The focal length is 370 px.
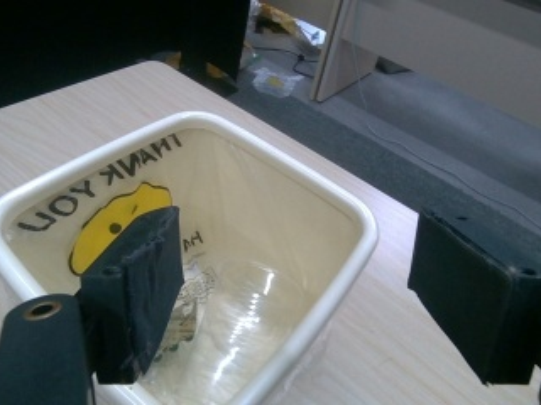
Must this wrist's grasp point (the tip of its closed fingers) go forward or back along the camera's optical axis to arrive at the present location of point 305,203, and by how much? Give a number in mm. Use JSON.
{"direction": "forward", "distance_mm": 124}

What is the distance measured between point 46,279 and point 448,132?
1908 millimetres

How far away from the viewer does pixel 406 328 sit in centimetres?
32.8

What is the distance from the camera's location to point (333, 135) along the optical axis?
5.333 ft

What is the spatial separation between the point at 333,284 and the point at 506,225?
1.516 meters

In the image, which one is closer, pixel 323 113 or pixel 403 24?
pixel 403 24

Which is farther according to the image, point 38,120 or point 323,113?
point 323,113

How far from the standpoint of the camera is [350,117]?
1751mm

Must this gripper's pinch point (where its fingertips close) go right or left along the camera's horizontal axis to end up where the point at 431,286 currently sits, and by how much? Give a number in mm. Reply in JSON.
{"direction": "right", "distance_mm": 33}

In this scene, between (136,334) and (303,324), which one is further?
(303,324)

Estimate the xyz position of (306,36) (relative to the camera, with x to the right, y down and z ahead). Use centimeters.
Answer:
(21.1, -97.0, 213.9)

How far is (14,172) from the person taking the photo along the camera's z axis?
376 mm

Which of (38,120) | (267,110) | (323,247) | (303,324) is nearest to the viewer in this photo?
(303,324)

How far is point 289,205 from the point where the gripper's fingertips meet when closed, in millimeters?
135

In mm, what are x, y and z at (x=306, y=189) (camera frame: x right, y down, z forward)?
(23, -8, 230)

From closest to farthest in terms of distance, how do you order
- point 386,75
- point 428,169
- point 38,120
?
point 38,120
point 428,169
point 386,75

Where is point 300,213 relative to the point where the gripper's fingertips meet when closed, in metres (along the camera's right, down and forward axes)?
(0.013, 0.001, 0.132)

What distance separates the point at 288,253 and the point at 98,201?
0.135 m

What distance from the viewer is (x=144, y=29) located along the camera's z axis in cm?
134.7

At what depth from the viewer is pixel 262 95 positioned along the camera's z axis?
5.767 ft

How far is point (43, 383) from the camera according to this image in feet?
0.153

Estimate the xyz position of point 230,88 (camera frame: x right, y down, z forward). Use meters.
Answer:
(-0.186, -0.535, 1.721)

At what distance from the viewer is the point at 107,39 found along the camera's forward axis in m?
1.235

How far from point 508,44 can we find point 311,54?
107.3cm

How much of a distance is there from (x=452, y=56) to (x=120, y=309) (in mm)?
1567

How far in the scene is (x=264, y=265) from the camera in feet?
0.981

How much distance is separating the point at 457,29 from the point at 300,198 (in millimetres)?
1377
